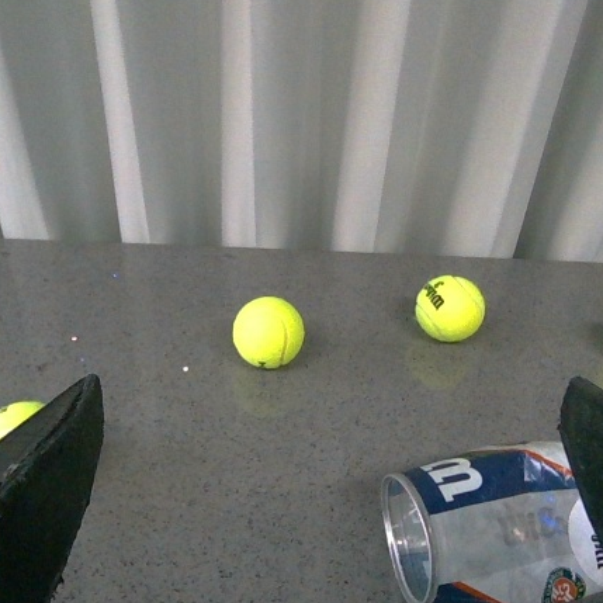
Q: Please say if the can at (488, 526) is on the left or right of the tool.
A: Right
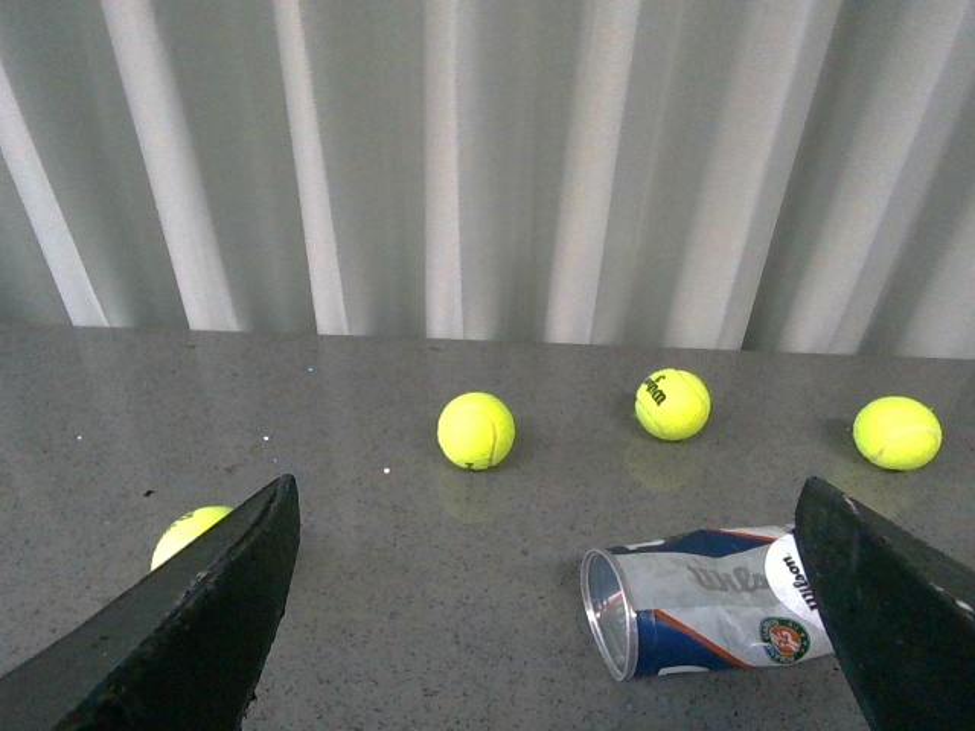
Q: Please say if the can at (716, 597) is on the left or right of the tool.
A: Right
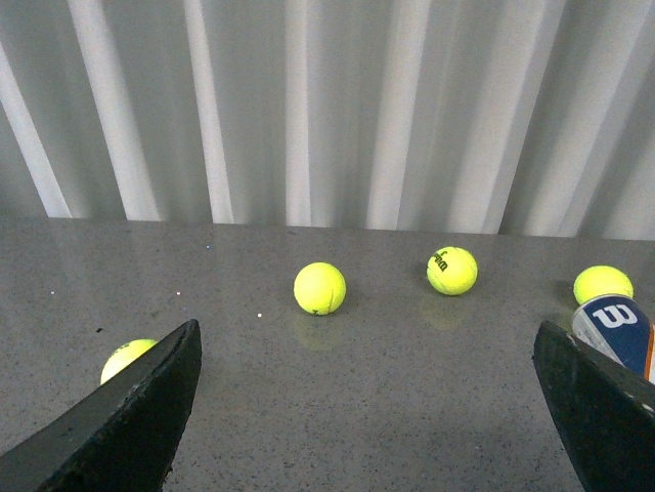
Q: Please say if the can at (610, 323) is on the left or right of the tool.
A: Right
